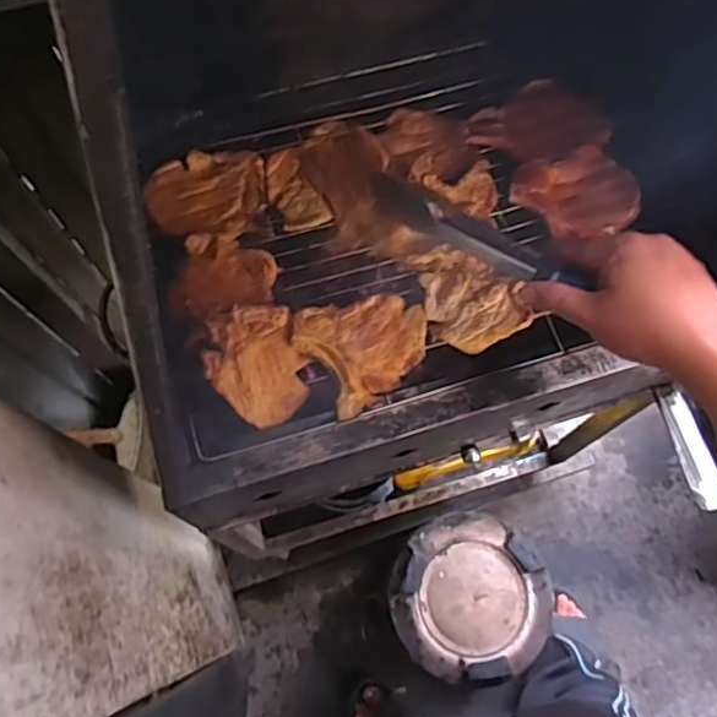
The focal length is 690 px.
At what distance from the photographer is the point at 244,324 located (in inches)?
25.53

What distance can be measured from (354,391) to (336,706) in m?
0.96

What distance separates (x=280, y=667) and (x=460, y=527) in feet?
1.55

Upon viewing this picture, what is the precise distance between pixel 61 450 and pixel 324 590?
0.93 meters

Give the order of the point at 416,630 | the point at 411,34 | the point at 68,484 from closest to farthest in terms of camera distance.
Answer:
the point at 68,484 → the point at 411,34 → the point at 416,630

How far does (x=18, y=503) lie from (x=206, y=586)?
64.9 centimetres

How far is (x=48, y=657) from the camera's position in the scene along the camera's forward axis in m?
0.46

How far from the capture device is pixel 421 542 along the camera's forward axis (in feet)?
3.89

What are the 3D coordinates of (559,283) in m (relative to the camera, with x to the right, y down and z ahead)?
(0.145, -0.054, 0.496)

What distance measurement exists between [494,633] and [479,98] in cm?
83.2

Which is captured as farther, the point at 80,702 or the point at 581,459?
the point at 581,459

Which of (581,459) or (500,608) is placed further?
(581,459)

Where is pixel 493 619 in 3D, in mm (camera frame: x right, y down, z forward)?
(223, 432, 1147)

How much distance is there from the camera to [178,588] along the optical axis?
883mm

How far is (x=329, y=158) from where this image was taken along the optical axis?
60.1 cm

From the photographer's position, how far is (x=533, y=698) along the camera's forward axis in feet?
4.19

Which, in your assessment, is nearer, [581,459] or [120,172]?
[120,172]

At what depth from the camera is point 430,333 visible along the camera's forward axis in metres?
0.68

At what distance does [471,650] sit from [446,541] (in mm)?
176

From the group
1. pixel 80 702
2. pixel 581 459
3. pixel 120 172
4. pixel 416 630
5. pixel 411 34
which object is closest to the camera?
pixel 120 172

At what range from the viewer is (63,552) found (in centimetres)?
53.5

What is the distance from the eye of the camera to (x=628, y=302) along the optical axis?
1.477 ft

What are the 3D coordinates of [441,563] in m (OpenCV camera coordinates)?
(0.141, 0.344, 1.167)
